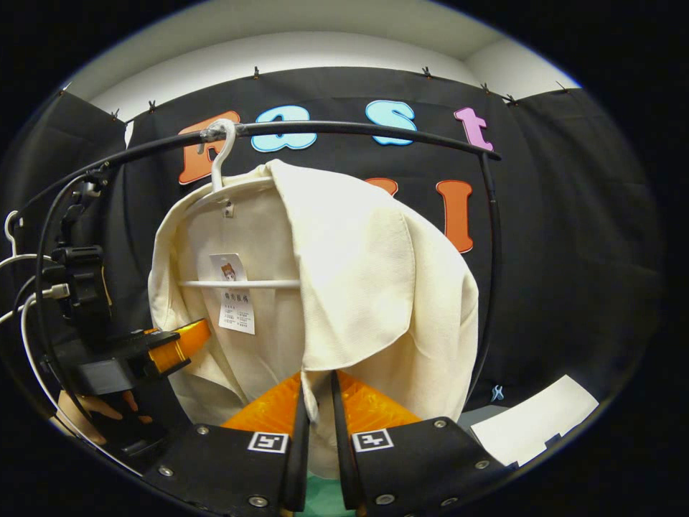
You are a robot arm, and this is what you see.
Relative to the camera, the spot at pixel <312, 263> sits at a depth of 12.3 cm.
The difference in camera distance, the spot at pixel <271, 100> minus the spot at pixel <236, 129>, is 53.8 cm.
In camera coordinates, the spot at pixel <448, 194> has a depth of 81.1 cm.
Checking the spot at pixel <388, 326> against the spot at pixel <476, 164>, the farther from the camera turns out to be the spot at pixel <476, 164>.
The range from the camera to the spot at pixel <174, 402> is 63.4 cm.
